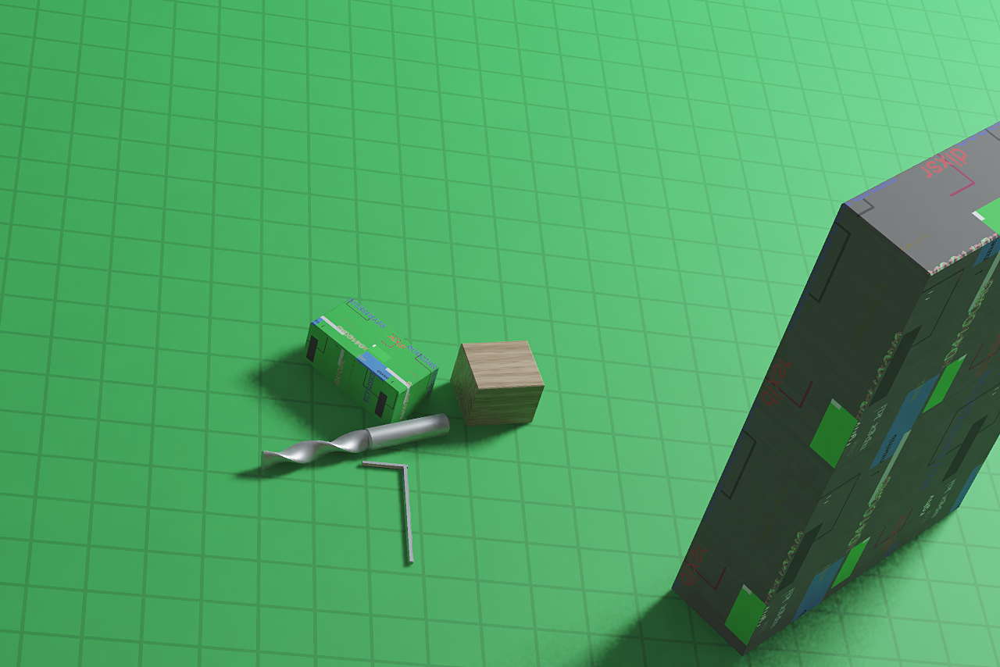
The Euclidean distance from the surface at 175,508 to the surface at 938,518 measures 1.4 feet.
Along the camera's viewing axis, the surface at 938,518 is 4.2 feet out.
The hex key at 405,501 sits 4.0 feet from the camera.
The distance between the camera and the surface at 733,422 comes out to 4.3 feet.
Between the hex key at 405,501 and the box at 369,362, the distance is 0.3 feet.
Measured from the camera, the block at 496,383 is 4.1 feet away.
Along the camera's viewing axis, the box at 369,362 is 4.1 feet out.
The estimated depth of the surface at 705,585 from the camera is 3.9 feet.
